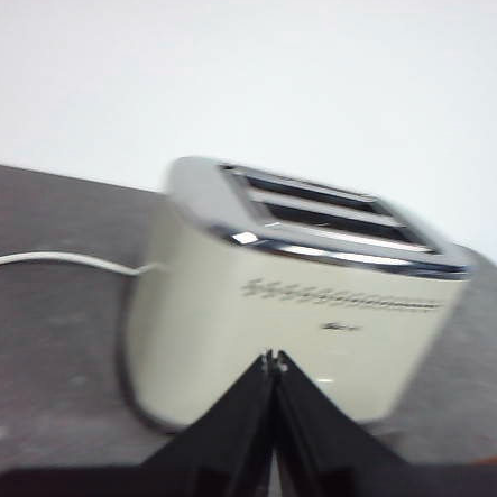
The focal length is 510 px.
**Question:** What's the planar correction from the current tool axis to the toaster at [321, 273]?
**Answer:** right by 1.3 inches; down by 2.0 inches

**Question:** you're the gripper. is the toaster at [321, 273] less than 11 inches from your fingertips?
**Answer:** yes

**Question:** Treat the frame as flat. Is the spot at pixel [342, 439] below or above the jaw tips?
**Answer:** below

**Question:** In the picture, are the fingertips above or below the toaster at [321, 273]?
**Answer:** below

